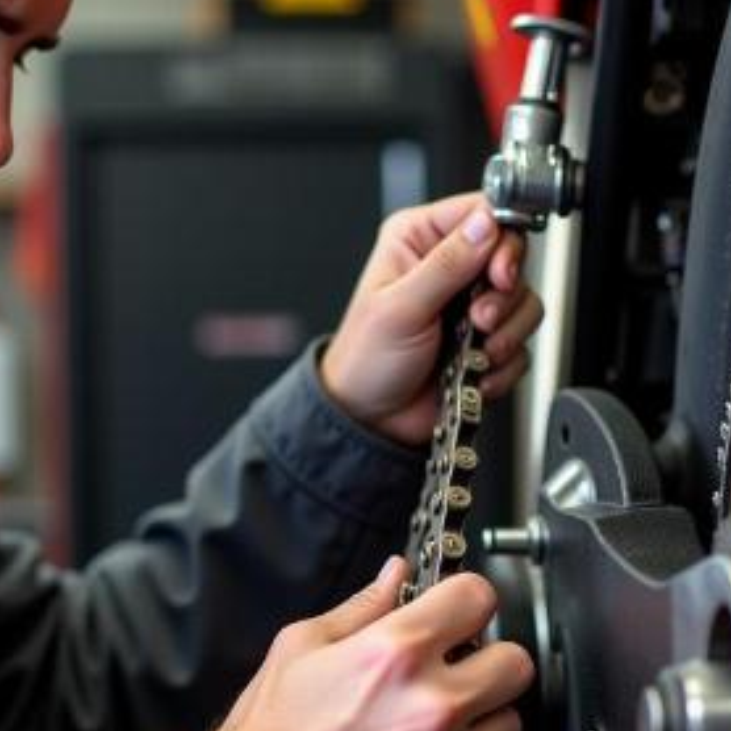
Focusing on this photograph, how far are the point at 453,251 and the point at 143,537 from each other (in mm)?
430

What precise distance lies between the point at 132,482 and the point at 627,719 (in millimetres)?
2152

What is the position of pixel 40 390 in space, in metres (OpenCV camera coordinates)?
(-0.75, 0.06, 4.47)

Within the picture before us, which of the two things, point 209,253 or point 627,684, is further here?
point 209,253

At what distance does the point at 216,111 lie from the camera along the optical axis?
112 inches

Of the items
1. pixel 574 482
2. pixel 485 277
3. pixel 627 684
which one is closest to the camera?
pixel 627 684

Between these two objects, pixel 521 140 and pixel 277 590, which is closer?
pixel 521 140

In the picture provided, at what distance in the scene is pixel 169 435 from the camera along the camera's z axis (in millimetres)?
2830

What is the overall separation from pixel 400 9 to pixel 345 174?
0.43m

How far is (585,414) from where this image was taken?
2.74 ft

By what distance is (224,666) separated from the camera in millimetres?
1263

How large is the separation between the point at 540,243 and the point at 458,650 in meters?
0.74

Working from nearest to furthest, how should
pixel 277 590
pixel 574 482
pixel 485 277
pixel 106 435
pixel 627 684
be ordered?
pixel 627 684 → pixel 574 482 → pixel 485 277 → pixel 277 590 → pixel 106 435

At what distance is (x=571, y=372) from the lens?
94cm

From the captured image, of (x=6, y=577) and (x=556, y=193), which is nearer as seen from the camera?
(x=556, y=193)

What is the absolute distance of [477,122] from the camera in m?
2.96

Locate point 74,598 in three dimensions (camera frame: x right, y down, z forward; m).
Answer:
(-0.20, 0.16, 1.31)

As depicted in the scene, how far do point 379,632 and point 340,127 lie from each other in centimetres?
220

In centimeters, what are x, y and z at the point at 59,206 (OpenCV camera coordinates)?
(-44, -23, 282)

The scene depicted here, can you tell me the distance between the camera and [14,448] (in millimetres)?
4218

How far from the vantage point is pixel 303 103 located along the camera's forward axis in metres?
2.89

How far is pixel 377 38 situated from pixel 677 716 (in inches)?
98.5

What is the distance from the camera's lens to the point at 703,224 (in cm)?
76
